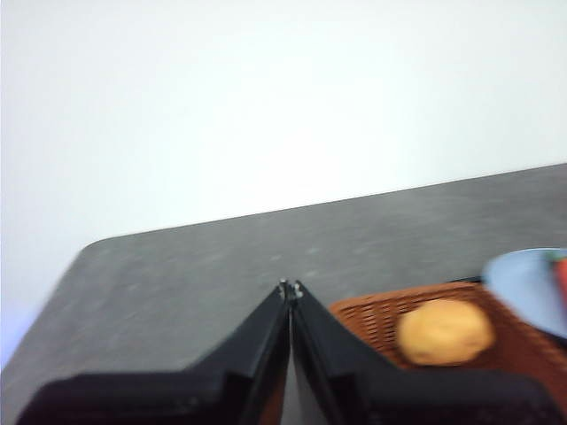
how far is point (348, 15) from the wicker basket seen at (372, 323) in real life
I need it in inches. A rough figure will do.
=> Straight line: 22 inches.
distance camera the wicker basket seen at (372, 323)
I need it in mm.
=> 460 millimeters, roughly.
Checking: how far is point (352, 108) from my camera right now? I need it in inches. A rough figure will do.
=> Somewhere near 31 inches.
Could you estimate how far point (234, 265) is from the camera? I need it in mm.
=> Approximately 676 millimeters.
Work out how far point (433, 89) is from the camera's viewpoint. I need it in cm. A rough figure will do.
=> It's roughly 80 centimeters from the lens.
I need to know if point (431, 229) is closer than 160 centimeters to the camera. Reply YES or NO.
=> YES
